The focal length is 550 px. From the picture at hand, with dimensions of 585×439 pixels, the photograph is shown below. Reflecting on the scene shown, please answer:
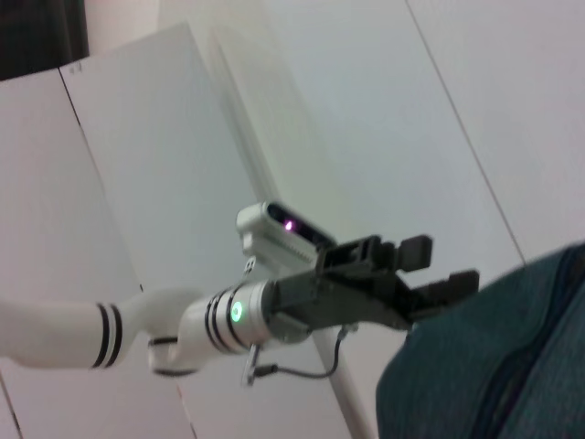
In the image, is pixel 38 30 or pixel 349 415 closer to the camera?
pixel 349 415

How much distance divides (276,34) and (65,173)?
2.126 ft

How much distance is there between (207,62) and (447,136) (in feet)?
3.00

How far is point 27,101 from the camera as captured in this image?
136.7 cm

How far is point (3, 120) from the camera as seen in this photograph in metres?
1.35

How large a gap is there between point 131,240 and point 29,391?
1.328 ft

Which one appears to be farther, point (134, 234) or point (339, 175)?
point (134, 234)

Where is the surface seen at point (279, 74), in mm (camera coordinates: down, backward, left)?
(-291, -1100, 39)

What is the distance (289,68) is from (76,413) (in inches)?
35.56

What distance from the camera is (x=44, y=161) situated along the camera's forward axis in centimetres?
135.0

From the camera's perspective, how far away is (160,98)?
139.2 cm

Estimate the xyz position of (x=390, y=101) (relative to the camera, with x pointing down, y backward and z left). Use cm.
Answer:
(-17.2, -80.2, -13.3)

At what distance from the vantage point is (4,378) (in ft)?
4.20

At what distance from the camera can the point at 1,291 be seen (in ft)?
4.24

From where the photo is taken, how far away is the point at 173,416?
4.224ft

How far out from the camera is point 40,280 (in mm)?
1309

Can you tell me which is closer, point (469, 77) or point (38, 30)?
point (469, 77)

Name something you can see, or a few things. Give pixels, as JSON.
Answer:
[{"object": "bag", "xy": [498, 367]}]
